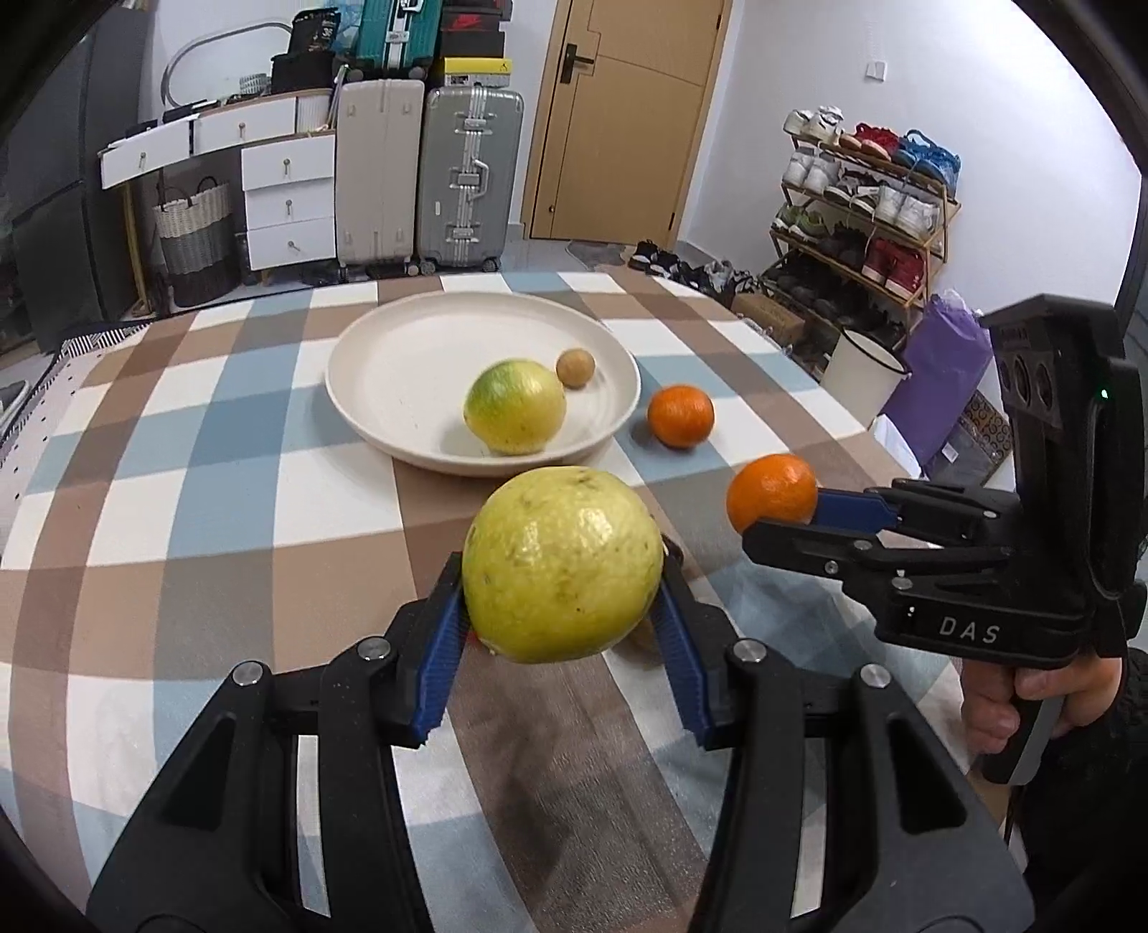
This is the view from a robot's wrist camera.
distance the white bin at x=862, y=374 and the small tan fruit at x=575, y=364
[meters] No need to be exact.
About 1.29 m.
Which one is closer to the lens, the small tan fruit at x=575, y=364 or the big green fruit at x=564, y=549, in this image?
The big green fruit, by the look of it.
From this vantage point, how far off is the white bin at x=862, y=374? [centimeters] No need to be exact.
116 cm from the camera.
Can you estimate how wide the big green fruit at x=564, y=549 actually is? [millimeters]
roughly 49 mm
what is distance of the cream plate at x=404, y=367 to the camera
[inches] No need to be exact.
About 12 in.
